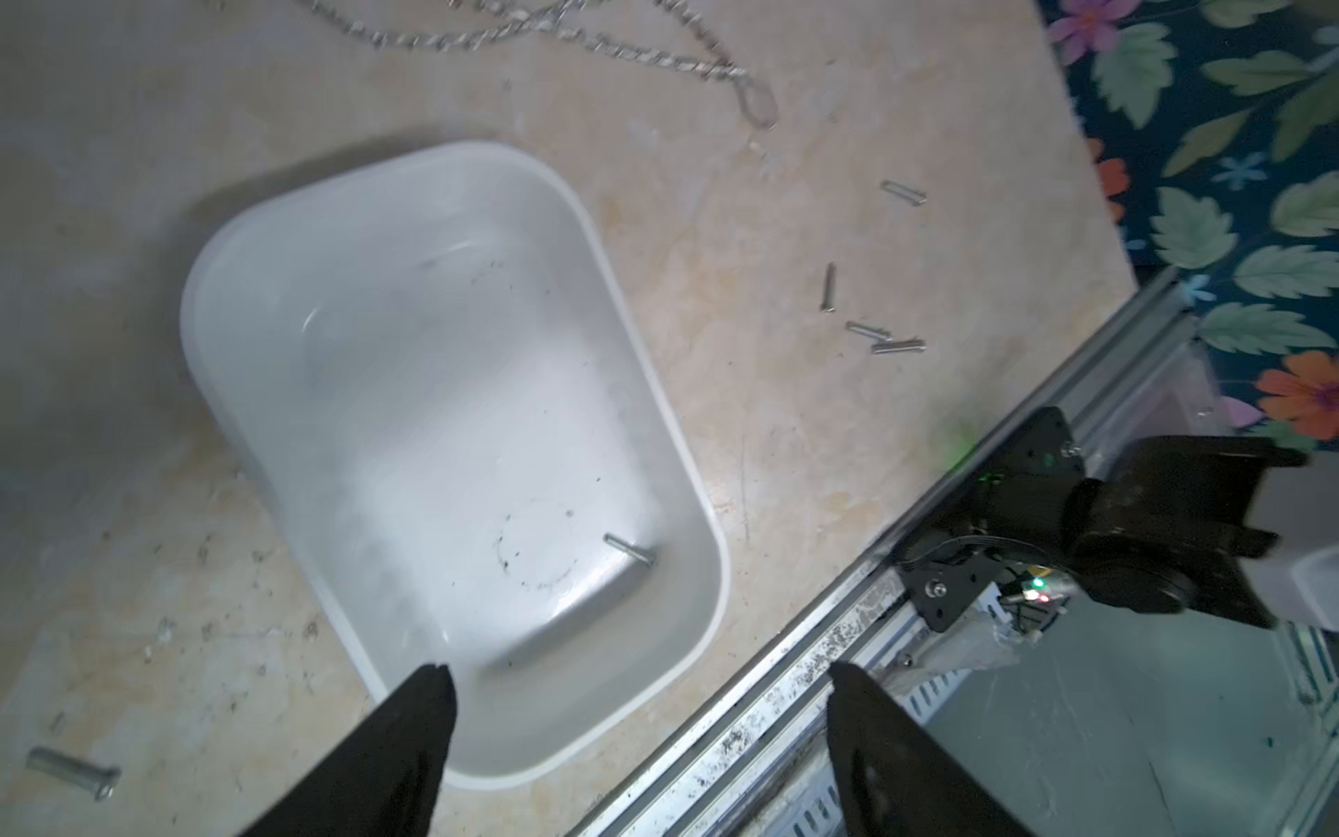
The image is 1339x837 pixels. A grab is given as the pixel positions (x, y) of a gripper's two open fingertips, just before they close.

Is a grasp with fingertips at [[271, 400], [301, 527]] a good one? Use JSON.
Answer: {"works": false, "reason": "too_narrow"}

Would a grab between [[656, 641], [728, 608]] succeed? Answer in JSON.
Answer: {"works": false, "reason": "finger_hits_object"}

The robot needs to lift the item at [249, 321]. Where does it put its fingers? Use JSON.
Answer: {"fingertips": [[600, 411], [678, 390]]}

